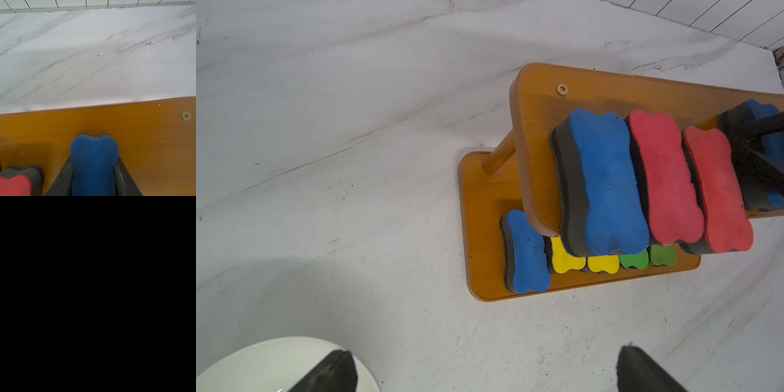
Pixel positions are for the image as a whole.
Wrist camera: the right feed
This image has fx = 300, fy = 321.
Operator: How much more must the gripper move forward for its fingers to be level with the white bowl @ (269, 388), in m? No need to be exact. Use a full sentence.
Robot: Ignoring sideways offset, the white bowl @ (269, 388) is ahead of the fingertips along the approach axis by 0.07 m.
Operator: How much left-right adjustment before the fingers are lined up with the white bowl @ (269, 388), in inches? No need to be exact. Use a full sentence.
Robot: With respect to the gripper tips, the lateral displacement of the white bowl @ (269, 388) is 6 in to the left.
